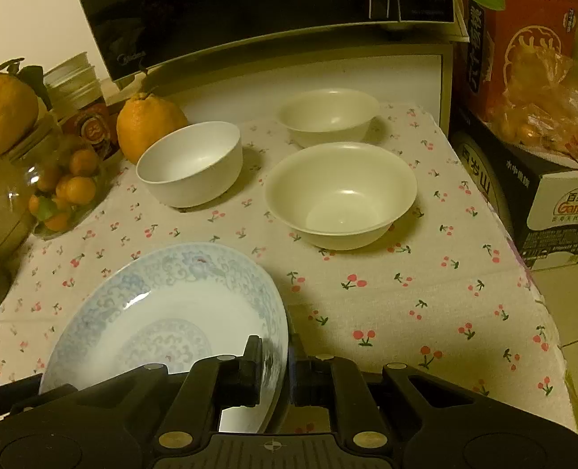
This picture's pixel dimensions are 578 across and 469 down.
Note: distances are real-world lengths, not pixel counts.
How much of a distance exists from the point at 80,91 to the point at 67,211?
0.545ft

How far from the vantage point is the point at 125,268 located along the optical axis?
0.674 ft

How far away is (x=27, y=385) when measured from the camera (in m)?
0.149

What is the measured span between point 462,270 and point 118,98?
488mm

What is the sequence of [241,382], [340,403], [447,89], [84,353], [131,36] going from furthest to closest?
[447,89], [131,36], [84,353], [241,382], [340,403]

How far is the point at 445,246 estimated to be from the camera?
0.761ft

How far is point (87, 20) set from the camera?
0.289 metres

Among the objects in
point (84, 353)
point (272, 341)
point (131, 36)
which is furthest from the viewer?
point (131, 36)

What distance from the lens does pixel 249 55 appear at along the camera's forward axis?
402 millimetres

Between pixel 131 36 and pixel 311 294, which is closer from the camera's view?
pixel 311 294

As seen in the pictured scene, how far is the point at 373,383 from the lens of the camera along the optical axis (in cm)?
8.3

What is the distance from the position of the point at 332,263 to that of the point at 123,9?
0.371 meters

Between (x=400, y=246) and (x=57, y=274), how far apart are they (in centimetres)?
32.8

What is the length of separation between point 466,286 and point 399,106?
280 millimetres

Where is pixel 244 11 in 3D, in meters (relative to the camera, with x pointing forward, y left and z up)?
(0.312, 0.046, 0.254)

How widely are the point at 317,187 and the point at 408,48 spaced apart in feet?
0.907

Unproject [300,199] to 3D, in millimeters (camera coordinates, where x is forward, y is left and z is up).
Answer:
(276, -10, 29)

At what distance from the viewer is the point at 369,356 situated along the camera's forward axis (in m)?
0.185

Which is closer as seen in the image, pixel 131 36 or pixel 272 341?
pixel 272 341

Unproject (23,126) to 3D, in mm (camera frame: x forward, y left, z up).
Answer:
(266, 287, 127)

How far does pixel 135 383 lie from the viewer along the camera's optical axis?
75mm

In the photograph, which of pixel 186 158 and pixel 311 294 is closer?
pixel 311 294

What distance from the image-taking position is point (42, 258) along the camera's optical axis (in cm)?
30.8
